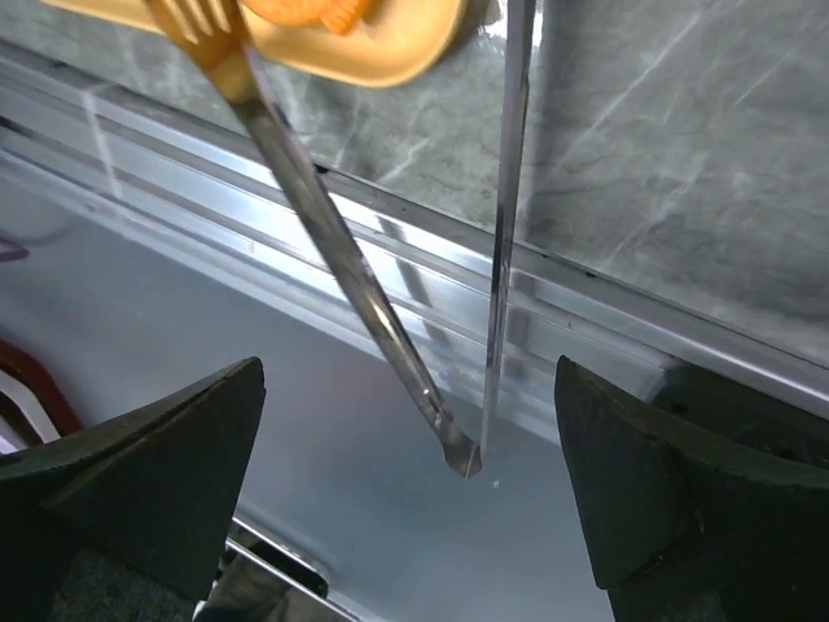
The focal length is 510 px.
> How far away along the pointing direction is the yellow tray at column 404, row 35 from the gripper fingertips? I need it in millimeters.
About 92 millimeters.
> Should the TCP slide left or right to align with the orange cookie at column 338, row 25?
I'd say left.
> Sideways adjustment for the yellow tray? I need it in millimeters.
Roughly 2 millimeters left for the yellow tray.
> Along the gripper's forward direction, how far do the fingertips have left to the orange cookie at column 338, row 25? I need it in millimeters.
89 millimeters ahead.
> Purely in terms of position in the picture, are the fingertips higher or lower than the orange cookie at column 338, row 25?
In the picture, the fingertips appear lower than the orange cookie at column 338, row 25.
